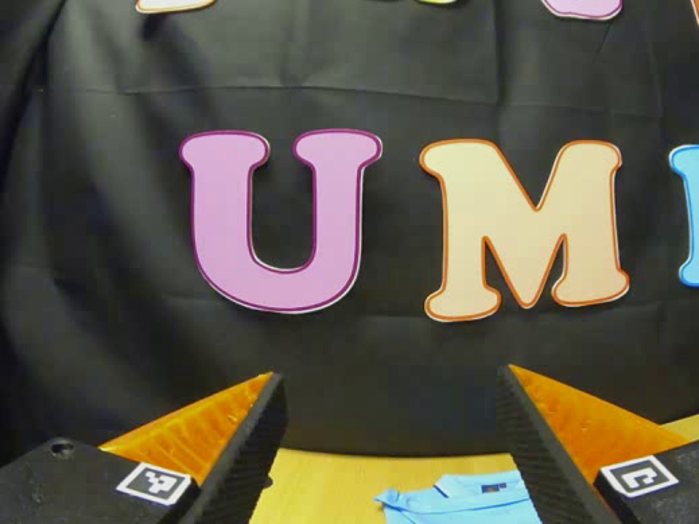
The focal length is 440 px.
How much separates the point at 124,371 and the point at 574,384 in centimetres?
74.3

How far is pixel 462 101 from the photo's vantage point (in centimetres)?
59.3

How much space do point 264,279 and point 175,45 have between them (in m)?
0.490

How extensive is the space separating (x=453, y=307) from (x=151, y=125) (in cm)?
57.9

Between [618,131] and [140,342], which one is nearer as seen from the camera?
[618,131]

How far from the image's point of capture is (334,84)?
0.605 metres

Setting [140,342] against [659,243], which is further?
[140,342]

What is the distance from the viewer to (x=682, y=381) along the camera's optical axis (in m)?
0.541

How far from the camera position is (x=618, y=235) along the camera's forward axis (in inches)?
22.46

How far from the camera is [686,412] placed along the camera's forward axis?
0.549 m

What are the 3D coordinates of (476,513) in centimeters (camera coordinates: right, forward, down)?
(15.8, 48.1, 40.5)

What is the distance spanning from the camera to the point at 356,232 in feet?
1.979

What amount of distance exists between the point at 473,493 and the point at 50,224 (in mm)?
851

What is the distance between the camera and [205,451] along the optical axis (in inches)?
3.62

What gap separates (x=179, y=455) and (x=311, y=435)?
64.6 cm

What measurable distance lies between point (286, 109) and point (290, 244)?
233mm

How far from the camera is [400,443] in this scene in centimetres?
65.5

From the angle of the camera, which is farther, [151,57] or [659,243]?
[151,57]

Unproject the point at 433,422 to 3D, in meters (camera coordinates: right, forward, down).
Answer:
(0.125, 0.640, 0.296)

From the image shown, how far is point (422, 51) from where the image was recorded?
1.949 feet

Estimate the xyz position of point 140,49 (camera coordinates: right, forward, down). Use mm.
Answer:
(-397, 631, -418)
